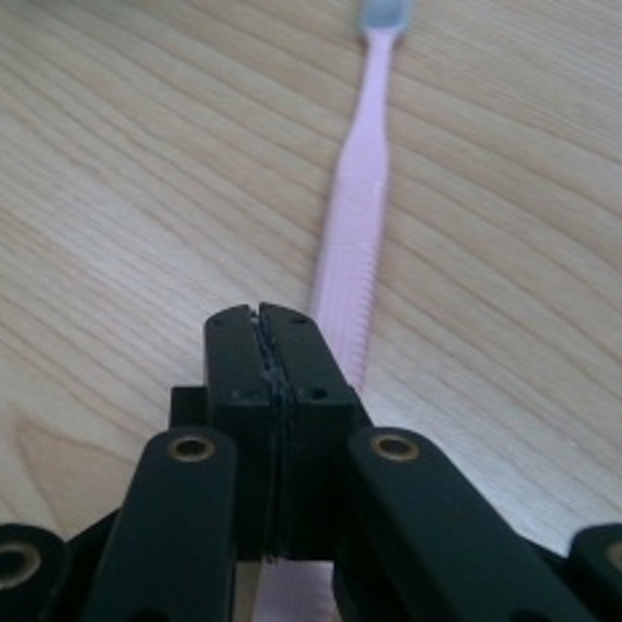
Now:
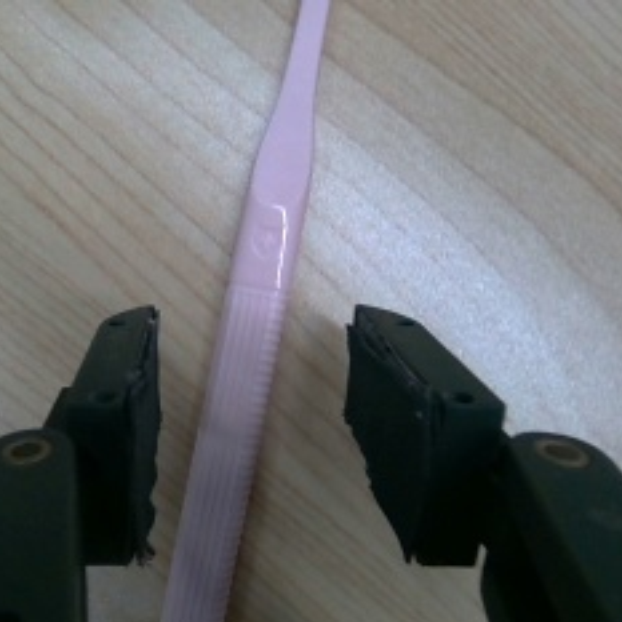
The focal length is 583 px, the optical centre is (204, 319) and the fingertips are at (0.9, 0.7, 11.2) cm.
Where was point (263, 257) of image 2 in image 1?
[353, 222]
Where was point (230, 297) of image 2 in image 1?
[325, 255]
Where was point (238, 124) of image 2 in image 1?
[320, 149]
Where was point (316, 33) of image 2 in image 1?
[379, 88]
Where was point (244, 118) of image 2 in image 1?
[324, 145]
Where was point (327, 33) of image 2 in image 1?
[388, 90]
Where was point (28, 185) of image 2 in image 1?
[137, 198]
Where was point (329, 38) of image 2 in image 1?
[390, 94]
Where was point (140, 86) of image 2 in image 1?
[236, 130]
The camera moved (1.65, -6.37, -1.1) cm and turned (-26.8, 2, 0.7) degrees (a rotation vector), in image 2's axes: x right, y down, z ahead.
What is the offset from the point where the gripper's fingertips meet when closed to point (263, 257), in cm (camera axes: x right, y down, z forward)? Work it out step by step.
Match in image 1: (353, 222)
Lens distortion: small
With the camera's turn undone = (353, 222) rotated by (26.8, -2, -0.7) degrees = (358, -108)
Shift in y = -108 - 257 = -365 px
Pixels from centre = -108 - 319 = -427 px
Depth = (focal length * move down - pixels from centre * move ahead) / shift = (583 * (-6.37) - (-427) * (-1.1)) / (-365) = (-3713.71 - 469.7) / (-365) = -4183.41 / (-365) = 11.5 cm
Right of the camera = (x - centre x) * depth / focal length = (263 - 204) * 11.5 / 583 = 1.2 cm
Down from the camera = (y - centre y) * depth / focal length = (257 - 319) * 11.5 / 583 = -1.2 cm
Offset = (right, down, depth) - fingertips = (1.2, -1.2, 11.5) - (0.9, 0.7, 11.2) = (0.3, -1.9, 0.3) cm
Is that point where the fingertips would close? maybe
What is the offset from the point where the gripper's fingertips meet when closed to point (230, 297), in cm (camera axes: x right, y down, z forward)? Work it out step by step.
Match in image 1: (325, 255)
Lens distortion: small
With the camera's turn undone = (325, 255) rotated by (26.8, -2, -0.7) degrees = (321, -61)
Shift in y = -61 - 297 = -358 px
Pixels from centre = -61 - 319 = -380 px
Depth = (focal length * move down - pixels from centre * move ahead) / shift = (583 * (-6.37) - (-380) * (-1.1)) / (-358) = (-3713.71 - 418) / (-358) = -4131.71 / (-358) = 11.5 cm
Right of the camera = (x - centre x) * depth / focal length = (230 - 204) * 11.5 / 583 = 0.5 cm
Down from the camera = (y - centre y) * depth / focal length = (297 - 319) * 11.5 / 583 = -0.4 cm
Offset = (right, down, depth) - fingertips = (0.5, -0.4, 11.5) - (0.9, 0.7, 11.2) = (-0.4, -1.1, 0.3) cm
Is that point where the fingertips would close? maybe
